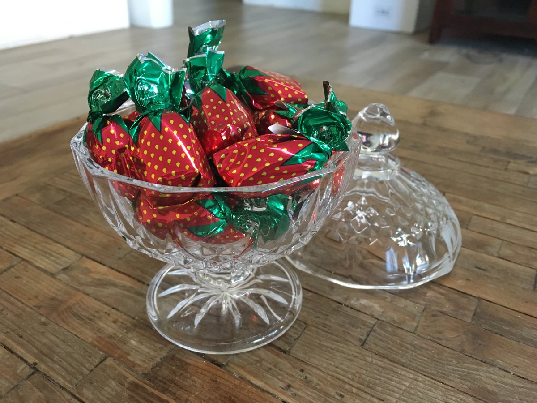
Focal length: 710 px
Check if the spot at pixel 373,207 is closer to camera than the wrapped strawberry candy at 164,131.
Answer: no
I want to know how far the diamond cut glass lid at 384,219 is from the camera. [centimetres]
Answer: 36.1 cm
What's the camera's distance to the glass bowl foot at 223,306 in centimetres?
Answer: 32.9 cm
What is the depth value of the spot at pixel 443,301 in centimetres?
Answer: 33.7 cm
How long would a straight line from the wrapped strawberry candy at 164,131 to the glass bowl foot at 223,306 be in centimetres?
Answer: 10.0 cm
